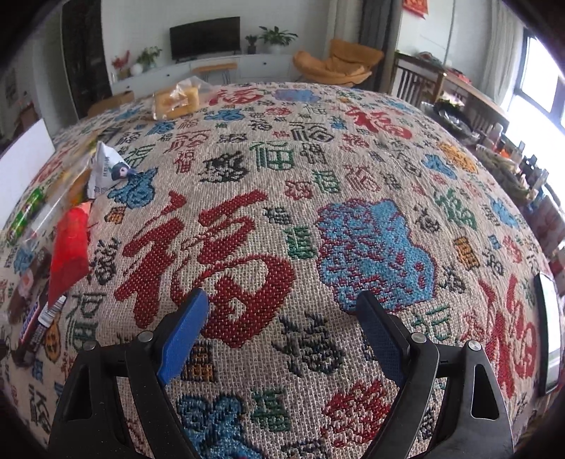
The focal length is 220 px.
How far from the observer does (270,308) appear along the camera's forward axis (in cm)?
11.5

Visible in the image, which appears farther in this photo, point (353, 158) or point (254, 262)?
point (353, 158)

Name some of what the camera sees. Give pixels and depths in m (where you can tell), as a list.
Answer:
- phone (549, 328)
- red packet (69, 252)
- bagged bread (175, 99): 0.252 m

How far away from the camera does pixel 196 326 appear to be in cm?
9.2

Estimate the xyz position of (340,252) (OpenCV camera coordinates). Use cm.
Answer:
(4.0, 1.3, 13.9)

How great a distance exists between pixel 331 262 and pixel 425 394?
100 mm

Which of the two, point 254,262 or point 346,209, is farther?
point 346,209

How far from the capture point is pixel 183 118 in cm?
27.9

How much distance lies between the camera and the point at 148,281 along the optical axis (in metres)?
0.12

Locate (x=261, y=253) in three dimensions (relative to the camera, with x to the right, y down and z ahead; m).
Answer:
(-0.011, 0.012, 0.137)

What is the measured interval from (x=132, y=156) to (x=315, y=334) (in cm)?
27.1

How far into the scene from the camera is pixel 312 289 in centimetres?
12.3

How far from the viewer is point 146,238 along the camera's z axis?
139 mm

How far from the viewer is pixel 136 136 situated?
250 mm

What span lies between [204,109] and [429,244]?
1.169 ft

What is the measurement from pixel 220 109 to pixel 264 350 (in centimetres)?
33.3

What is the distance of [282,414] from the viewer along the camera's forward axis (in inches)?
3.09

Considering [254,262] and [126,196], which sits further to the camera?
[126,196]
